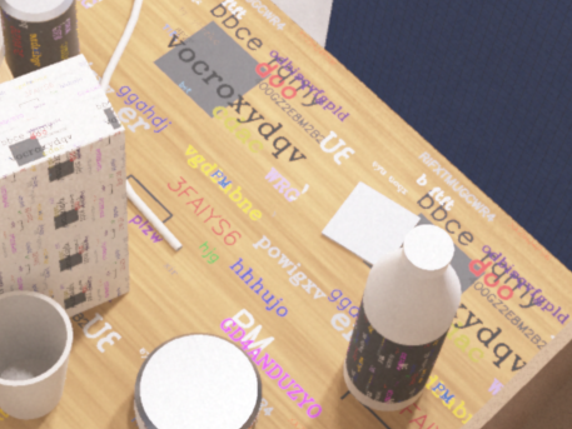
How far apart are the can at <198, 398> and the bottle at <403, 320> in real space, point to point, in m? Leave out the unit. 0.162
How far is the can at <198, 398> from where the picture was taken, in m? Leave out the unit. 0.985
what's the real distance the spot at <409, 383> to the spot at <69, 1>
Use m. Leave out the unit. 0.347
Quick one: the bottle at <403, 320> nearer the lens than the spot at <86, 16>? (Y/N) Y.
